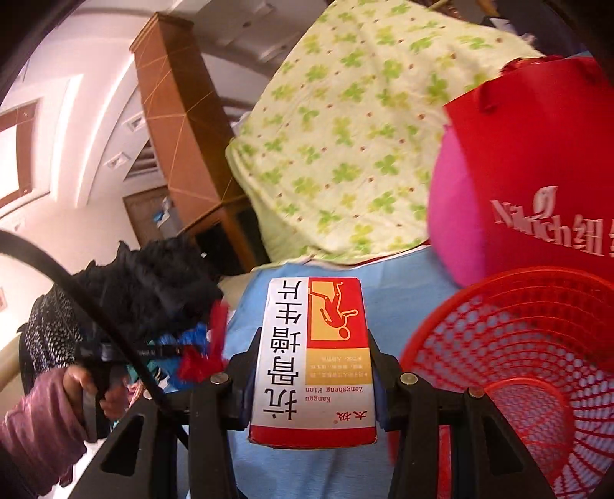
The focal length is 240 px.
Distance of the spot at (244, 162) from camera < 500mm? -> no
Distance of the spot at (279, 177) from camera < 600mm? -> no
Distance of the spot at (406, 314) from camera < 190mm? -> no
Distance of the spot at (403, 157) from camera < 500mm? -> no
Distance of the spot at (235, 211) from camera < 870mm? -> no
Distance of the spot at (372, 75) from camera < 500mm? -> no
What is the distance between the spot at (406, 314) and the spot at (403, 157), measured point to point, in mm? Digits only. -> 700
